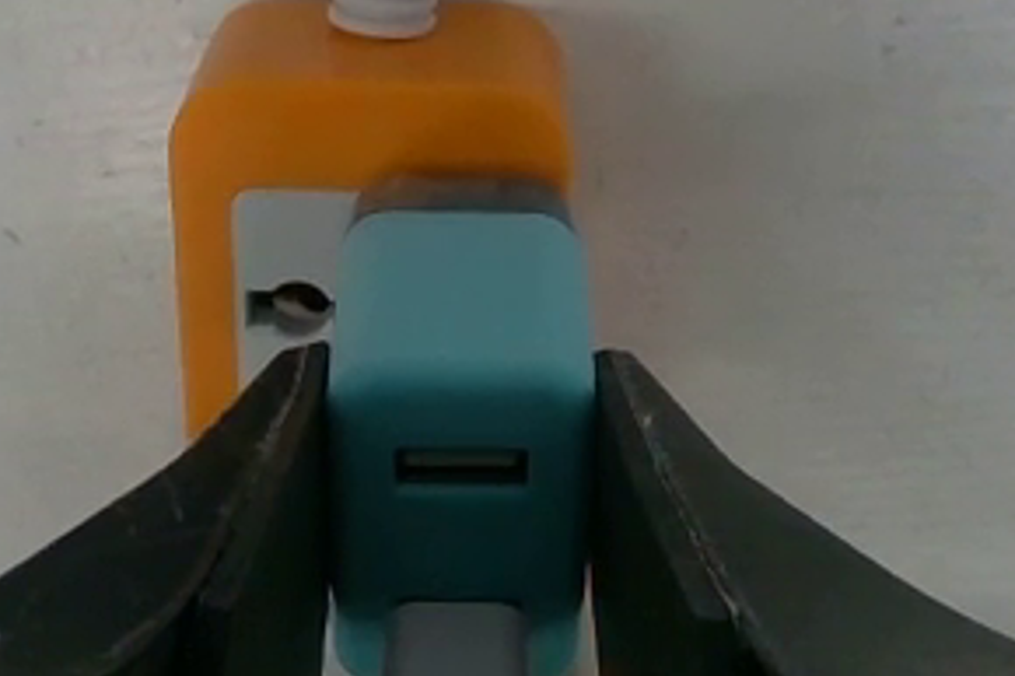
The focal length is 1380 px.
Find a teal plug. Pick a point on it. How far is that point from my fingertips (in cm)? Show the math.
Where the fingertips would meet: pixel (463, 387), depth ≈ 14.9 cm
Teal plug: pixel (467, 341), depth ≈ 13.5 cm
Forward = object depth - fingertip depth = 13.5 - 14.9 = -1.4 cm
Right of the fingertips ≈ 0.1 cm
Down from the fingertips ≈ -0.6 cm
Distance = √(forward² + right² + down²) = √((-1.4)² + 0.1² + (-0.6)²) = 1.5 cm
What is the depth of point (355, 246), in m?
0.15
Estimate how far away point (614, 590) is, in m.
0.08
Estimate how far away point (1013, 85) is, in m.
0.18
